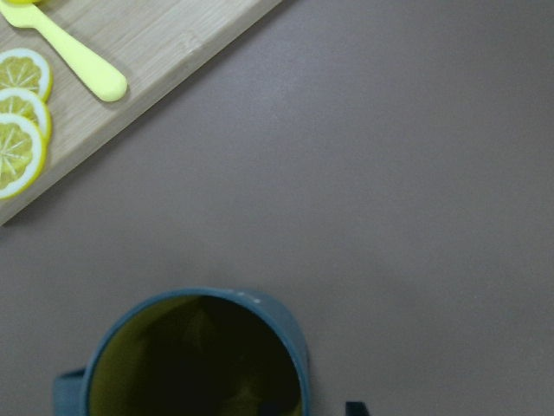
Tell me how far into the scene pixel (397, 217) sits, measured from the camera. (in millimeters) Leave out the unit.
246

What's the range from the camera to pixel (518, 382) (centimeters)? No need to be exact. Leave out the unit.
22

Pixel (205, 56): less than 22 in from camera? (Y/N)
Y.

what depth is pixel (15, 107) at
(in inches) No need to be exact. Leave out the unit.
11

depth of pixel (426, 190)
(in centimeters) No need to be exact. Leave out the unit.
25

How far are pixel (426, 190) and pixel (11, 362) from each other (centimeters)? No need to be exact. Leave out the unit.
28

